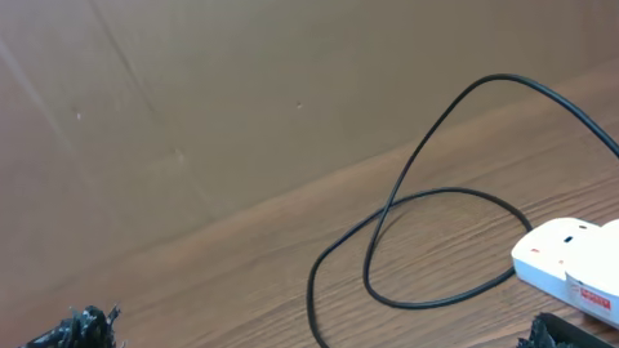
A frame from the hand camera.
<question>Find out if the spot at (365, 261) is farther than 0.23 meters from the camera
Answer yes or no.</question>
<answer>yes</answer>
<question>Find out if the spot at (217, 94) is farther than 1 meter from the camera
Answer yes or no.</question>
<answer>no</answer>
<question>Find out if the spot at (516, 205) is farther than 0.22 meters from the camera
Answer yes or no.</question>
<answer>yes</answer>
